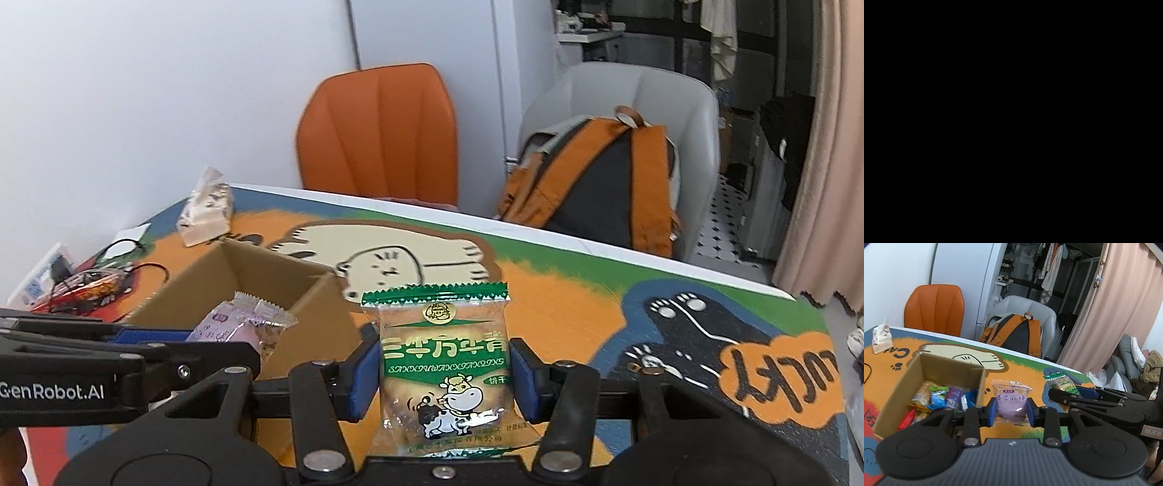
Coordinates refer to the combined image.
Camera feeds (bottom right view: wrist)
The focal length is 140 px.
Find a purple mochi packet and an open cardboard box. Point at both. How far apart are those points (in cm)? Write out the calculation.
Purple mochi packet: pixel (1011, 402), depth ≈ 14.8 cm
Open cardboard box: pixel (916, 374), depth ≈ 24.9 cm
Offset across the image ≈ 20.6 cm
Depth offset = 24.9 − 14.8 = 10.1 cm
Total distance = √(offset across the image² + depth offset²) = √(20.6² + 10.1²) = 22.9 cm
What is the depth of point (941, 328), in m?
0.947
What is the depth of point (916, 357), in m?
0.241
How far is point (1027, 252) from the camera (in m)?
2.371
